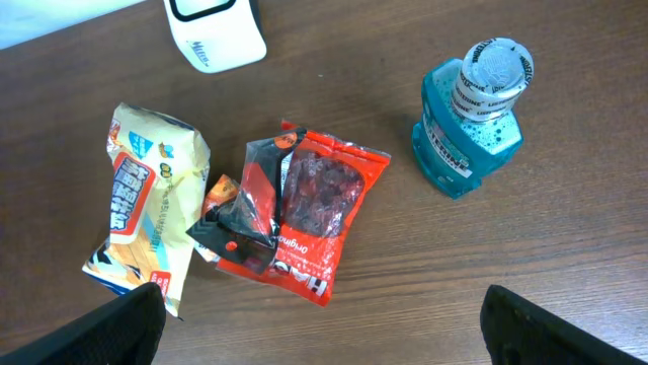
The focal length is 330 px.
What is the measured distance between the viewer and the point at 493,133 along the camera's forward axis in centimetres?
18.6

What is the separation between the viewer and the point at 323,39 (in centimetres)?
37.9

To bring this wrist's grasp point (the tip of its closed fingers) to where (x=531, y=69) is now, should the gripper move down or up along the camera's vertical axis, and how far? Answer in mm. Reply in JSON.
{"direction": "up", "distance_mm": 86}

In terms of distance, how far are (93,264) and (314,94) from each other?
0.285 meters

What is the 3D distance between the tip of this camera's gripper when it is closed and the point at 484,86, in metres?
0.125

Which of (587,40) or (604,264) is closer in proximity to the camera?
(604,264)

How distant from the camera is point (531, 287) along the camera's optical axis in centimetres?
28.4

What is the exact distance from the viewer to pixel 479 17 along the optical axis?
0.346 meters

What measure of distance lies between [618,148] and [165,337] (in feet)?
1.560

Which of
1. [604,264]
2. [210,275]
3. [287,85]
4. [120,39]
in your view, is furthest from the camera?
[120,39]

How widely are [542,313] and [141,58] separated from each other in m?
0.497

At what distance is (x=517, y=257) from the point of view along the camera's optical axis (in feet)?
0.956

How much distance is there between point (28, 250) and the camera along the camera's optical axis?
0.404 metres

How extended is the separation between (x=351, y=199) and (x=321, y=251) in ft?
0.183

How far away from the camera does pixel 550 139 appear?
12.06 inches

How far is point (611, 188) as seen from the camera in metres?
0.287

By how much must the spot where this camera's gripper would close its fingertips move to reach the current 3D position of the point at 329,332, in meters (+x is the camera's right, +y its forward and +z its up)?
(0.008, 0.216, -0.108)

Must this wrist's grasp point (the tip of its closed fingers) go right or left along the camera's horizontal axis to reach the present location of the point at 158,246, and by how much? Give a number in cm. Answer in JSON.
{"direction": "left", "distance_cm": 14.9}

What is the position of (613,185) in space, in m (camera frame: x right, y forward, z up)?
(0.258, 0.288, -0.003)

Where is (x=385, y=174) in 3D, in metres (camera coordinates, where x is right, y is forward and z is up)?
(0.065, 0.332, 0.007)

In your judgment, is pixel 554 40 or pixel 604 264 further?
pixel 554 40

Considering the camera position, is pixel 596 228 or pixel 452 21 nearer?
pixel 596 228

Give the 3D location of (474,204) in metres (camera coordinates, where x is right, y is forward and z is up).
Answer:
(0.144, 0.308, -0.022)

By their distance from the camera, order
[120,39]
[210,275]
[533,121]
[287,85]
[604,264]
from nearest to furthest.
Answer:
1. [604,264]
2. [533,121]
3. [210,275]
4. [287,85]
5. [120,39]

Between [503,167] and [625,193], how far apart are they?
0.099m

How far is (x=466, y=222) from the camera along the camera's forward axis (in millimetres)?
306

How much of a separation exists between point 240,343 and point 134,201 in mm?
175
